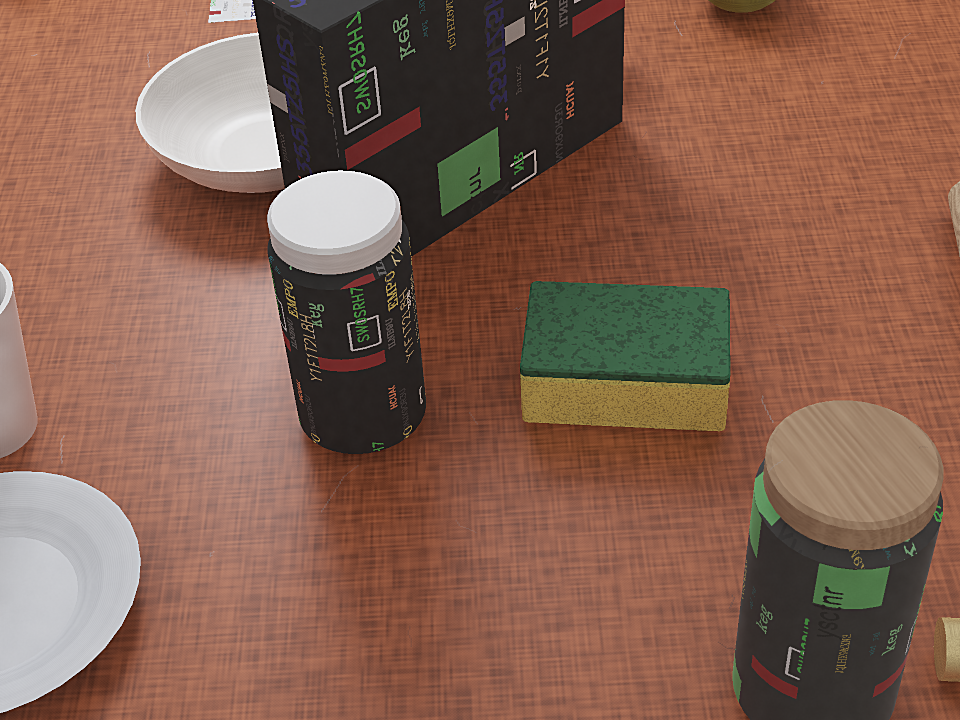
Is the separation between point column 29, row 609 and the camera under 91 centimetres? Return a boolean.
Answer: true
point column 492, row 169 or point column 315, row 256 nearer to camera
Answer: point column 315, row 256
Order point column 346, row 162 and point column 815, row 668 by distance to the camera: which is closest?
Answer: point column 815, row 668
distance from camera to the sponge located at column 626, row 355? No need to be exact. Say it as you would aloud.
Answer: seventy-five centimetres
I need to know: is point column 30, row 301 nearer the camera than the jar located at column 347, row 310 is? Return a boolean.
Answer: false
